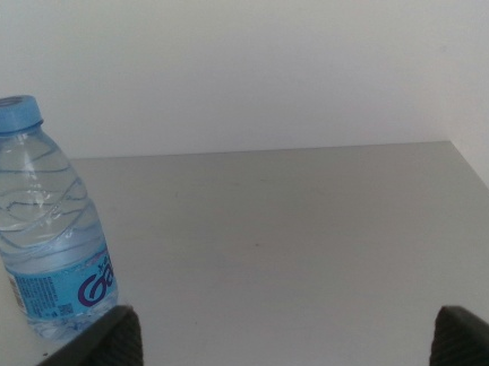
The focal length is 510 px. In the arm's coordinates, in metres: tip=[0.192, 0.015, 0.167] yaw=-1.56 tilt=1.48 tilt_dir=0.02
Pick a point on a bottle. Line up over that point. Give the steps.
Bottle: pixel (42, 210)
Where the gripper would land: below the image
Gap right in the image ≈ -0.140 m
Gap up in the image ≈ 0.180 m
Image right, in the arm's axes = (cos(yaw), sin(yaw)) = (cos(-1.56), sin(-1.56)) = (0.011, -1.000)
Image up, in the arm's axes = (-sin(yaw), cos(yaw)) = (1.000, 0.011)
Move = gap right · image right + gap up · image up = -0.140 · (0.011, -1.000) + 0.180 · (1.000, 0.011) = (0.178, 0.142) m
Goal = tip + move = (0.192, 0.015) + (0.178, 0.142) = (0.370, 0.157) m
Distance to move = √(0.178² + 0.142²) = 0.228 m
Already lined up (within 0.02 m)? 0.228 ≥ 0.02, so no
